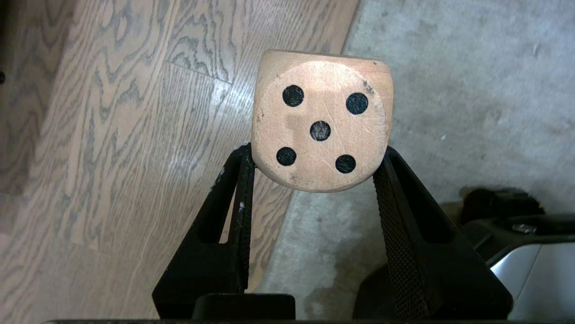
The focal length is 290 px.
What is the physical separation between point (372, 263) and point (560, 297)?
287mm

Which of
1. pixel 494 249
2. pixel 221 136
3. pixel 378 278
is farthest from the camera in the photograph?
pixel 221 136

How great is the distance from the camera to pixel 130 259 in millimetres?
582

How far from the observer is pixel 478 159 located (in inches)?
20.99

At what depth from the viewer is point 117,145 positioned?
0.545 metres

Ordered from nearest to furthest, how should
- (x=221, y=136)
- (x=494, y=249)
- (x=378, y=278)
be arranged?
(x=494, y=249), (x=378, y=278), (x=221, y=136)

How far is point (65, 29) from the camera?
51.3cm

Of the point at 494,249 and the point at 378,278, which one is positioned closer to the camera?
the point at 494,249

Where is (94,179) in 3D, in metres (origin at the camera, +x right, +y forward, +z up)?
(-0.369, 0.558, -0.029)

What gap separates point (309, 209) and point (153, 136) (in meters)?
0.319

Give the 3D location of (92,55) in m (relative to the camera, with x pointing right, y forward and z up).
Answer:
(-0.346, 0.519, 0.193)

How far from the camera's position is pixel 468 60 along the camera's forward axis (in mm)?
508

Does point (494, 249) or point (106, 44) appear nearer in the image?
point (494, 249)

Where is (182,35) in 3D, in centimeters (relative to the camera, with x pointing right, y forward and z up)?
(-18.4, 51.3, 22.5)

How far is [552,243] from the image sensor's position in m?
0.305

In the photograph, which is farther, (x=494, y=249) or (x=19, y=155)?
(x=19, y=155)

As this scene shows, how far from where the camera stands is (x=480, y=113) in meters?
0.521

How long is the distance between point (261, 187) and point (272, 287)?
19.9 cm

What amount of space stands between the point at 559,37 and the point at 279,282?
0.663 m

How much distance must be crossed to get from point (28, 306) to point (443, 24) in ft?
3.174

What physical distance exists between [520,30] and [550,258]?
401 millimetres

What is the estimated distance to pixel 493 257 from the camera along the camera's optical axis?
307 millimetres

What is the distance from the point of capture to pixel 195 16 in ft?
1.665
